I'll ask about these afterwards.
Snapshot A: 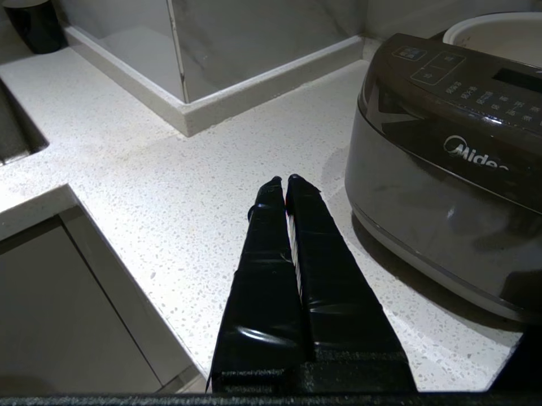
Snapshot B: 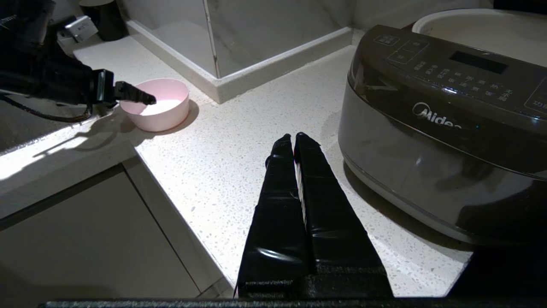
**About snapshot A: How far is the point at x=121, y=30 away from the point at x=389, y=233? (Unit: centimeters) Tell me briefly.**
About 52 cm.

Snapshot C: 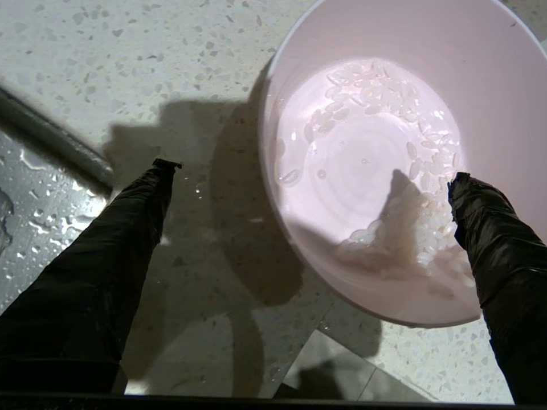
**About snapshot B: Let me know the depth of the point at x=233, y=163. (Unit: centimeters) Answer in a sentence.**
The depth is 42 cm.

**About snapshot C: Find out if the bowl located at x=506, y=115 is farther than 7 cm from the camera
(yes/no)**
yes

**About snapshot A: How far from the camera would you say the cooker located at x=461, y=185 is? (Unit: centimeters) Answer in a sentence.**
Its depth is about 24 cm.

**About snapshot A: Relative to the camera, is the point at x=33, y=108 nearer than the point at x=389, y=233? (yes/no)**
no

